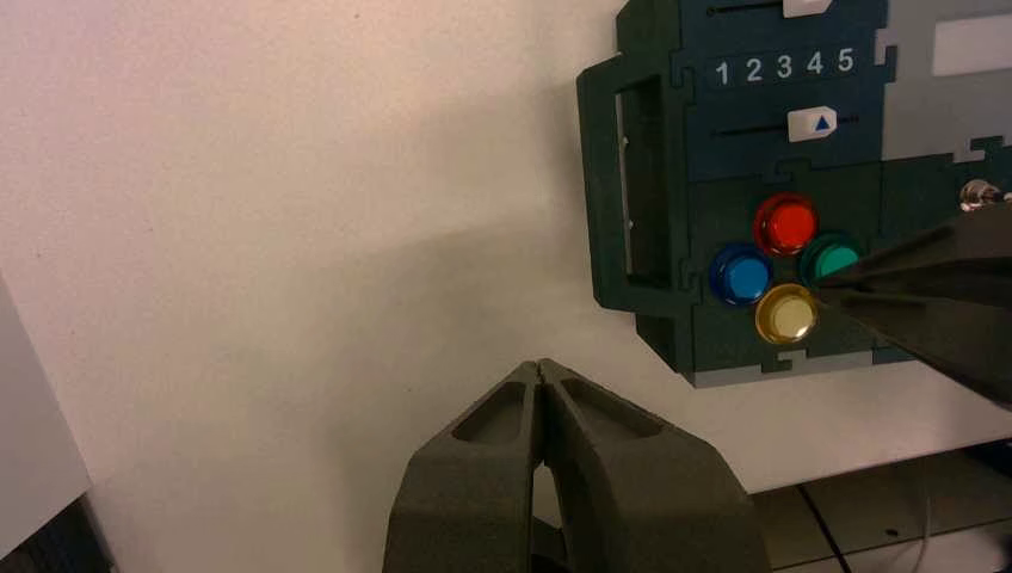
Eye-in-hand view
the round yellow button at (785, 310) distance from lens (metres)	0.27
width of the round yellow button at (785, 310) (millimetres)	31
